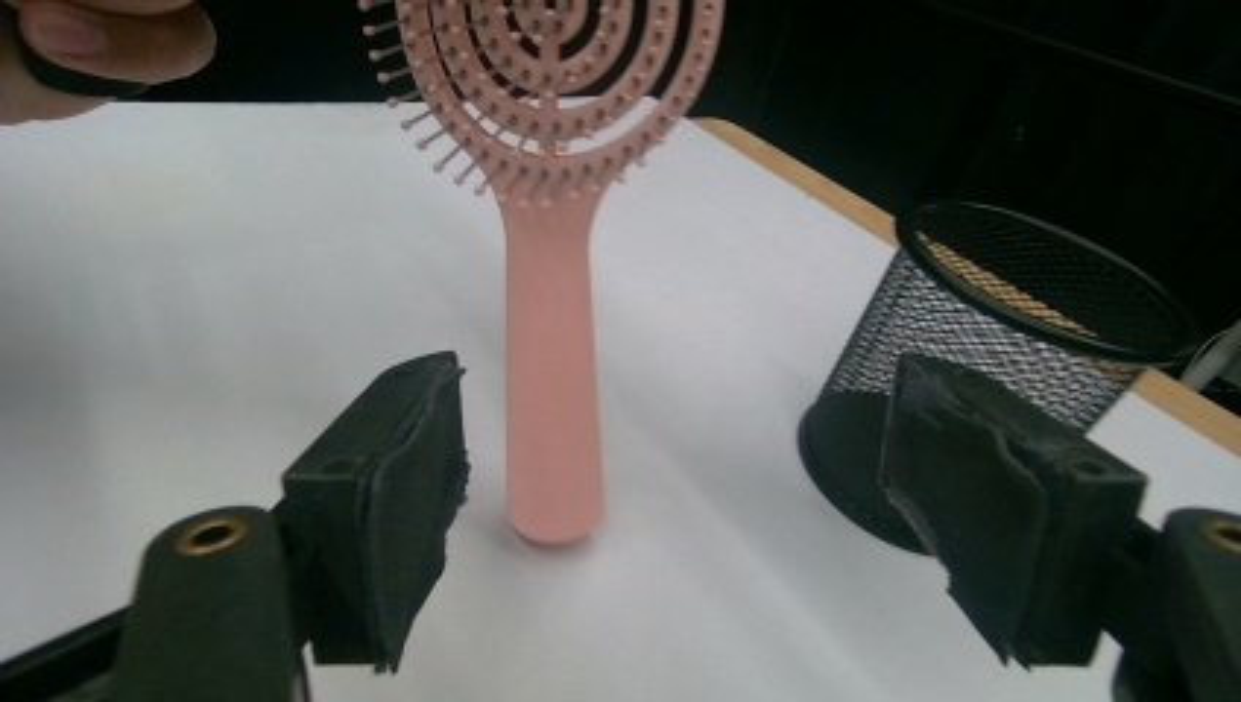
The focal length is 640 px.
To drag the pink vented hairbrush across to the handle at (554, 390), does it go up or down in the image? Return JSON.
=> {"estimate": "down"}
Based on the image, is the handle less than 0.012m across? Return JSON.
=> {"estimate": false}
